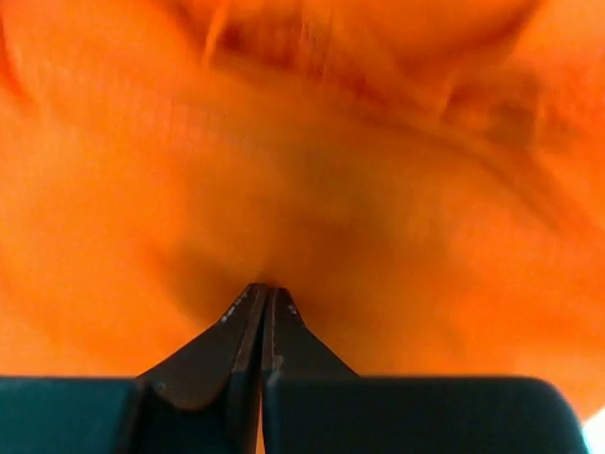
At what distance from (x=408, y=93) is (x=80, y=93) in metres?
0.085

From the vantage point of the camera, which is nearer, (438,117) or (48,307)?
(438,117)

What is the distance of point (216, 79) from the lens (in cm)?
12.5

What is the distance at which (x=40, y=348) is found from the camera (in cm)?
15.7

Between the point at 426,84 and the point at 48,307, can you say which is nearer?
the point at 426,84

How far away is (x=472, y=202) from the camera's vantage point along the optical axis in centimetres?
13.4

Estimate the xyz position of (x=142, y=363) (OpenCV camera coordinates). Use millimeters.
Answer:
(-53, 45, 158)

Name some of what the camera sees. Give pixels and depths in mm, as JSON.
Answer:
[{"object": "orange cloth", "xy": [136, 188], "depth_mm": 140}]

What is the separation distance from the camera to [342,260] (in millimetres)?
141

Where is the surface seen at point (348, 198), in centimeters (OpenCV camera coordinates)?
(1.2, -0.8, 13.5)

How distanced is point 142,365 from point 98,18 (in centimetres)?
10.4

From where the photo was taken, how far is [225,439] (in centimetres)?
7.3

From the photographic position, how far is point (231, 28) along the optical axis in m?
0.121

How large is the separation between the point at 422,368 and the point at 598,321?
5.1 cm

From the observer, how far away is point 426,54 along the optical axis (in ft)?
0.404

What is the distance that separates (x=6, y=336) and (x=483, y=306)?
0.151 metres

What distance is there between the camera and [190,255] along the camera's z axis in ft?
0.476
